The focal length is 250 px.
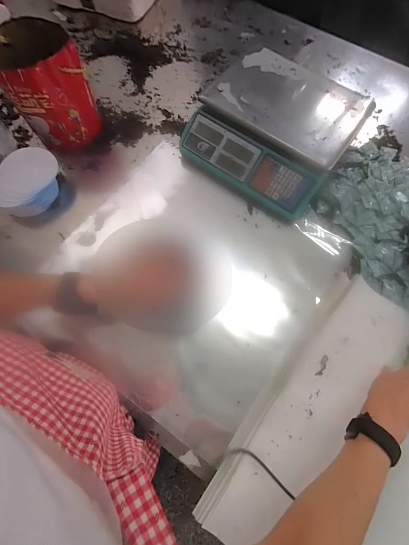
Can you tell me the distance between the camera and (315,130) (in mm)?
513

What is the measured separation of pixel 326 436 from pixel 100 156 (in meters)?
0.753

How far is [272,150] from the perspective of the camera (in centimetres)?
52.4

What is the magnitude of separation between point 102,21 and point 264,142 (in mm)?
682

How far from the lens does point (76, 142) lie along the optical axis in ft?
2.001

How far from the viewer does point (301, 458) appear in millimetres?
401

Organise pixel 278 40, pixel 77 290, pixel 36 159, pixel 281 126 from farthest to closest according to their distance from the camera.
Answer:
1. pixel 278 40
2. pixel 36 159
3. pixel 281 126
4. pixel 77 290

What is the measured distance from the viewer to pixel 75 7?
77.9cm

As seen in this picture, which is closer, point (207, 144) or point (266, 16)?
point (207, 144)

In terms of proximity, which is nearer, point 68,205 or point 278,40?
point 68,205

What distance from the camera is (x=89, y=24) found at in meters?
0.774

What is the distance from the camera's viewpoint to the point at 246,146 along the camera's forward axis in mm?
541

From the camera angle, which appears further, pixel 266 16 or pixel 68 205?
pixel 266 16

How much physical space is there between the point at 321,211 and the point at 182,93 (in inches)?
19.22

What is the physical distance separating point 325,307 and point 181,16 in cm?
96.2

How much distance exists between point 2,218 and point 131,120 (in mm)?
392

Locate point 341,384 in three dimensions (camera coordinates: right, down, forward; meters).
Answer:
(0.240, 0.194, 0.429)

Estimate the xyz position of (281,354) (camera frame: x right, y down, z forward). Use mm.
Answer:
(143, 152, 462)

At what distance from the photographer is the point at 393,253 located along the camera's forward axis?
0.516 m

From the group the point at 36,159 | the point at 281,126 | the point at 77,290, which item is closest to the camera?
the point at 77,290

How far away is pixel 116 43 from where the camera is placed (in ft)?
2.405

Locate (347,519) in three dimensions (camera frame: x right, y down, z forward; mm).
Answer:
(148, 254, 253)

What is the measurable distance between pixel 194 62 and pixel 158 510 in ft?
3.125
